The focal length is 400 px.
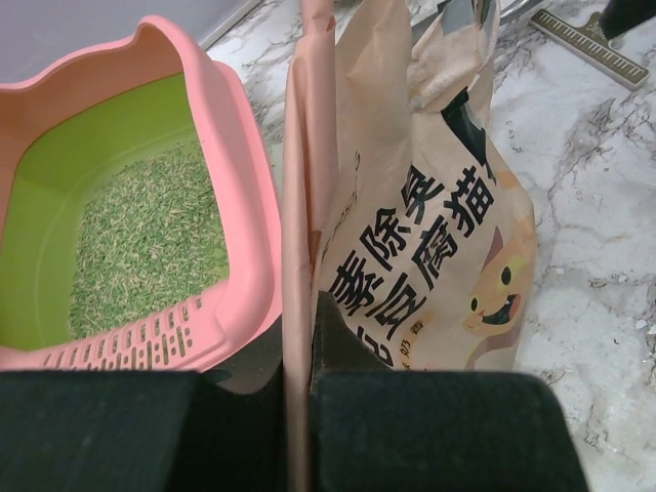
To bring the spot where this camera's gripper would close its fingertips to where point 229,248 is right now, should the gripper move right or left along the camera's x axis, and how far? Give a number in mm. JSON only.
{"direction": "left", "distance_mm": 68}

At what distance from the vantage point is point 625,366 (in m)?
0.296

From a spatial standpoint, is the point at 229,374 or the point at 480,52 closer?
the point at 229,374

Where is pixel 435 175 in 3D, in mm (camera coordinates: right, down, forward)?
(46, -34, 179)

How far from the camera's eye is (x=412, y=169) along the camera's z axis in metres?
0.173

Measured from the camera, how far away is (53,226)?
1.495 ft

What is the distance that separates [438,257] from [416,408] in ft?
0.521

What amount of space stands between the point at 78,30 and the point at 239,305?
1.502 feet

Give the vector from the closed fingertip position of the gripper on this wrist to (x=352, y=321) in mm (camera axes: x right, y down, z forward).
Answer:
(15, 9, 11)

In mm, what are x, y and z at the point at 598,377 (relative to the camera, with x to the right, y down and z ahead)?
(199, 94, 297)

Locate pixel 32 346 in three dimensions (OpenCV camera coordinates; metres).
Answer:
(-0.273, 0.087, 0.362)

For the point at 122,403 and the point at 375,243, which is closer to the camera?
the point at 122,403

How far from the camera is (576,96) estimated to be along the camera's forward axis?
0.408 metres

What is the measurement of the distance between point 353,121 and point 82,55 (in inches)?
15.10

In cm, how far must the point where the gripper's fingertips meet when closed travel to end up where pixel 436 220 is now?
6.9

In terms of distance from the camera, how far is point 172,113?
18.91 inches

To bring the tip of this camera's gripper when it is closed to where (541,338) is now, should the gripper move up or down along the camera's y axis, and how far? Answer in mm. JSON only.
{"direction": "down", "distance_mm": 51}

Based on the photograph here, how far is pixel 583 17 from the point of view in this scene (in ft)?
1.480

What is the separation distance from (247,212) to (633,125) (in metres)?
0.372

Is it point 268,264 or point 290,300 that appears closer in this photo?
point 290,300

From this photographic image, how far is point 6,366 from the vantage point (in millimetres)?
307

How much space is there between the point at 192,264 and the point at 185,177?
0.388 feet

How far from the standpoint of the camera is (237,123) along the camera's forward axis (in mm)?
368

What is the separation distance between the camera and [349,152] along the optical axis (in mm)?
134

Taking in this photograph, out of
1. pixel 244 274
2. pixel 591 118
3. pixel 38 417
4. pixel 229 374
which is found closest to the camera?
pixel 38 417

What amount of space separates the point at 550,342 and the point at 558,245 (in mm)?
87

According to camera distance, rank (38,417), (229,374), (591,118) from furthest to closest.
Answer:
1. (591,118)
2. (229,374)
3. (38,417)
